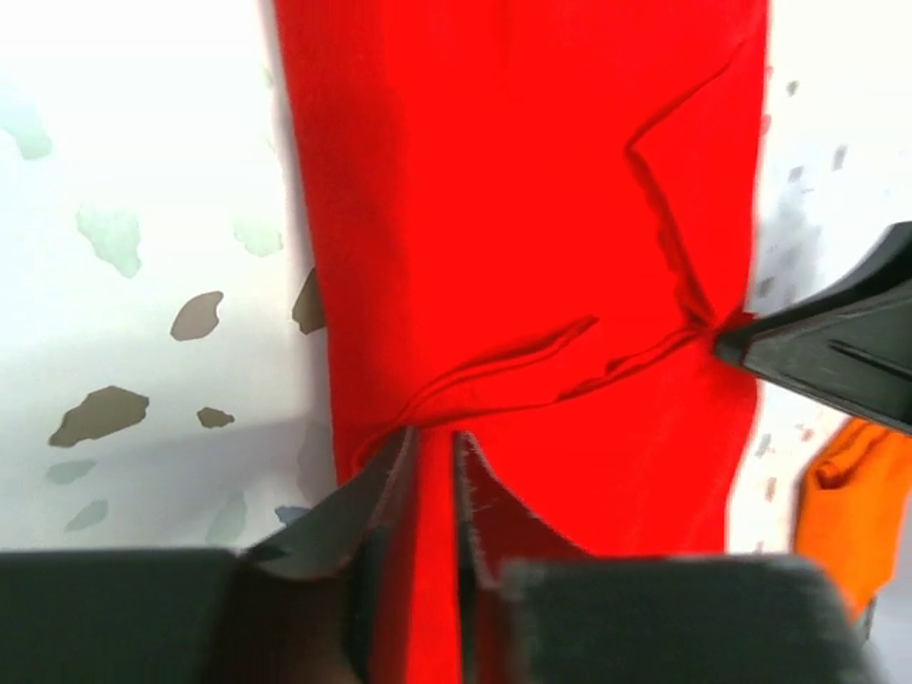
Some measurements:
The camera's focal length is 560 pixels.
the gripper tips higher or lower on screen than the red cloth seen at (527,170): Lower
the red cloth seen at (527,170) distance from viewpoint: 18.4 centimetres
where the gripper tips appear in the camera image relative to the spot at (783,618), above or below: Above
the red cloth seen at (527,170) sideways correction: Right by 3.0 centimetres
